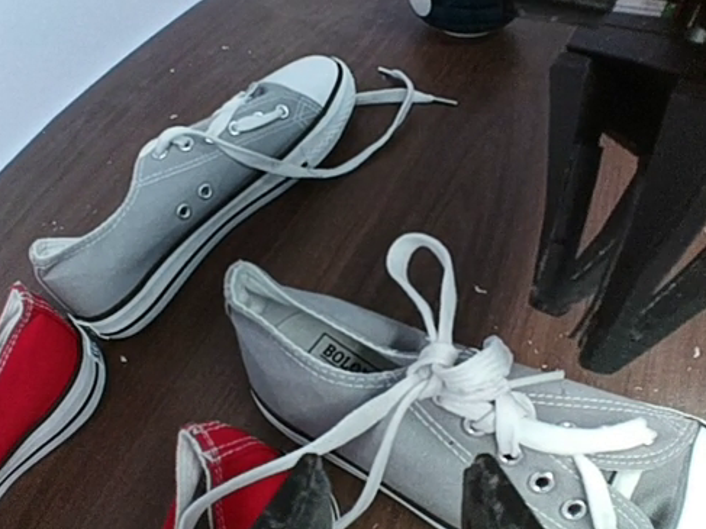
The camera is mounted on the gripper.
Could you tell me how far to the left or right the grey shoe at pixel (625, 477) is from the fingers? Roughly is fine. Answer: Right 8 cm
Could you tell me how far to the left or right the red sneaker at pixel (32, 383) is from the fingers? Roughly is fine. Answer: Left 18 cm
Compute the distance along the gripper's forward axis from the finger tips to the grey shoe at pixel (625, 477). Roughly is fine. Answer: 3 cm
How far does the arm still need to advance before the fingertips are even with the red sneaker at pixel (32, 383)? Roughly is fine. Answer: 7 cm
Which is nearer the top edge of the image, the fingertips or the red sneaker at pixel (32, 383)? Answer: The red sneaker at pixel (32, 383)
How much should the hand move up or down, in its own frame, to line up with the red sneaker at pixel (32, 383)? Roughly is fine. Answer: Down 6 cm
